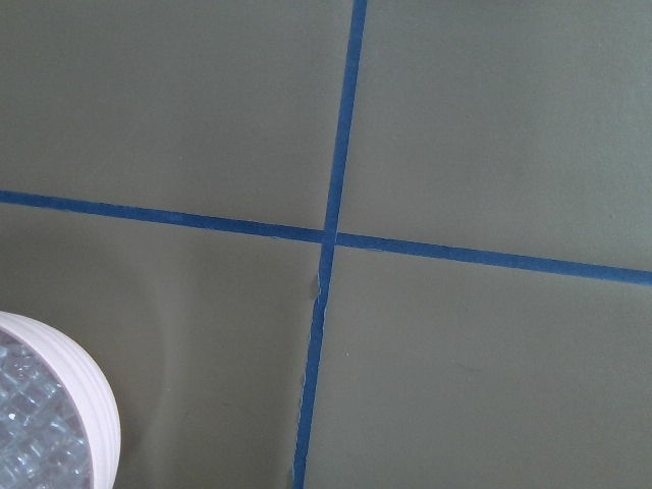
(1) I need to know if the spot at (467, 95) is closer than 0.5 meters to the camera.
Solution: yes
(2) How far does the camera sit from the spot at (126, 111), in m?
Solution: 0.372 meters
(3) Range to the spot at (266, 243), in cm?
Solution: 36.5 centimeters
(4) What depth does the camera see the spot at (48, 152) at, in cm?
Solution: 37.8 centimeters
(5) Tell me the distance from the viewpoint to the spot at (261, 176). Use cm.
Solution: 36.5 centimeters
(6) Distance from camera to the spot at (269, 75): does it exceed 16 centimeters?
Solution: yes
